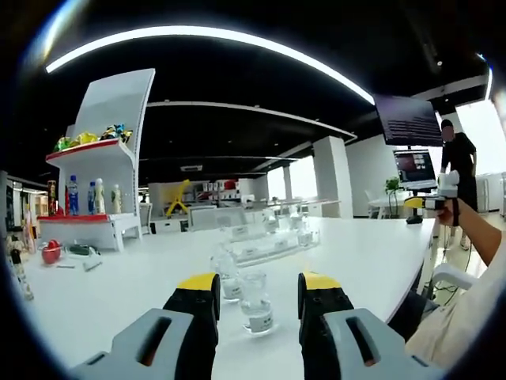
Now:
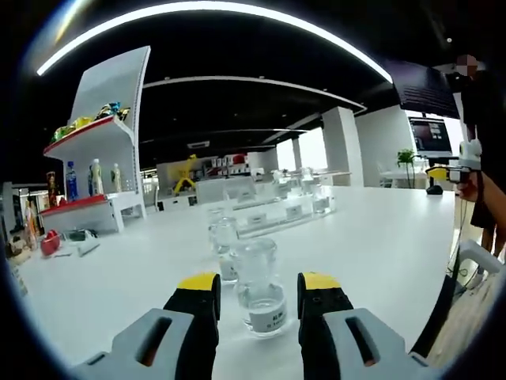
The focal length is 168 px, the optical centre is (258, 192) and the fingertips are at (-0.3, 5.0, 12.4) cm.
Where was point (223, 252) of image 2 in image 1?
[225, 278]
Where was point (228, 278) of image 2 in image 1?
[230, 297]
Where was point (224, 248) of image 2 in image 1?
[226, 276]
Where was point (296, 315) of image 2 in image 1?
[287, 319]
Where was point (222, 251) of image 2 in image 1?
[224, 278]
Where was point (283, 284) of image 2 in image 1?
[270, 301]
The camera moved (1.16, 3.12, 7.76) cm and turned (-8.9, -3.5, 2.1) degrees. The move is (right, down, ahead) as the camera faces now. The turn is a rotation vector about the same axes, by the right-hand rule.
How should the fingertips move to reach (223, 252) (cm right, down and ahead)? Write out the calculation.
In image 1: (225, 278)
Lens distortion: too large to triangulate
Estimated depth: about 21.8 cm
Right of the camera: about -4.8 cm
Down from the camera: about 8.2 cm
From the fingertips = (right, down, depth) - fingertips = (-4.8, 8.2, 21.8) - (-0.3, 5.0, 12.4) = (-4.5, 3.2, 9.4) cm
Between the fingers? no
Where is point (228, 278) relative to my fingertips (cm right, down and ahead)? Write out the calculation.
In image 1: (230, 297)
Lens distortion: too large to triangulate
Estimated depth: about 20.9 cm
Right of the camera: about -4.1 cm
Down from the camera: about 11.9 cm
From the fingertips = (right, down, depth) - fingertips = (-4.1, 11.9, 20.9) - (-0.3, 5.0, 12.4) = (-3.8, 6.9, 8.5) cm
Between the fingers? no
